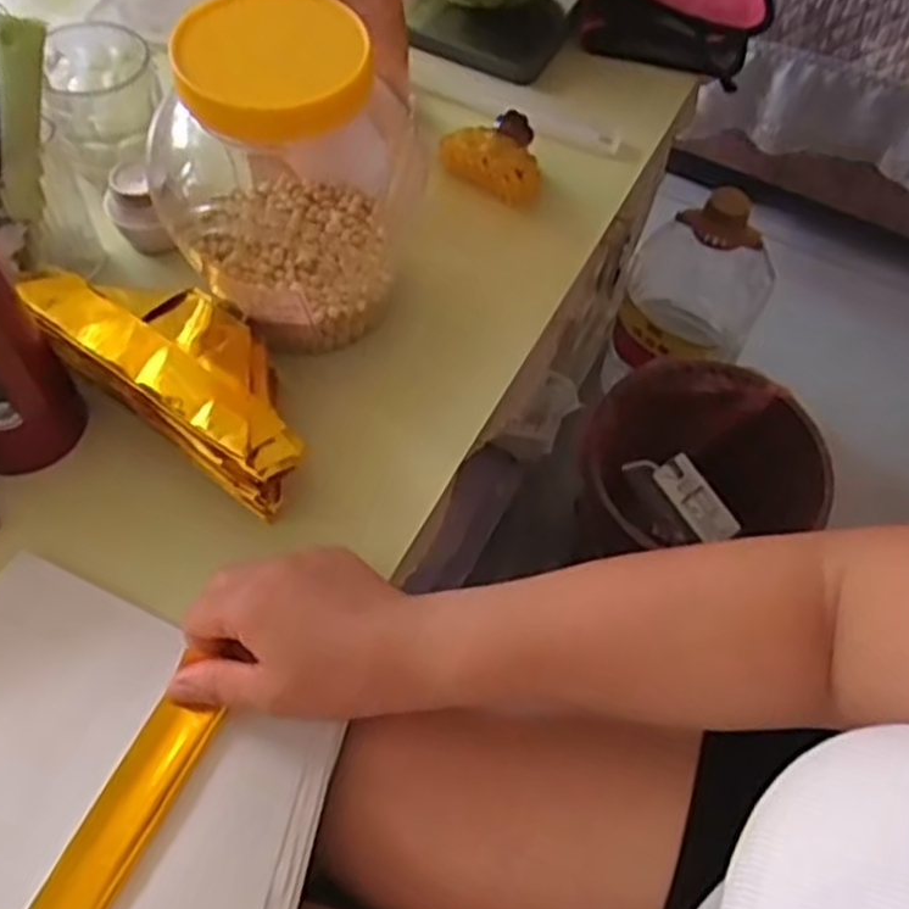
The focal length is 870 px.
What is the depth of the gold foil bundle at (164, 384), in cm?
50.4
